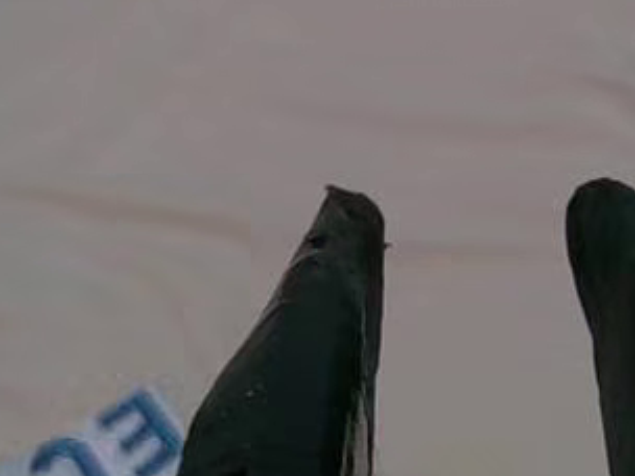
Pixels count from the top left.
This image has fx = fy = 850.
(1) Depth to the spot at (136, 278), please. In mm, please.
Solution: 478mm
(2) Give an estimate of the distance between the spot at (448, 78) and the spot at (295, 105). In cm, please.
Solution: 9.7cm
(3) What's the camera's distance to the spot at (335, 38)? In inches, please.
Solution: 22.2in
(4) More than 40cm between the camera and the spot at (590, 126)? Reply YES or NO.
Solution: YES
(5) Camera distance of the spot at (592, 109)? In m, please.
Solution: 0.478m
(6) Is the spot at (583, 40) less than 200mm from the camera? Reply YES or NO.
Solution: NO
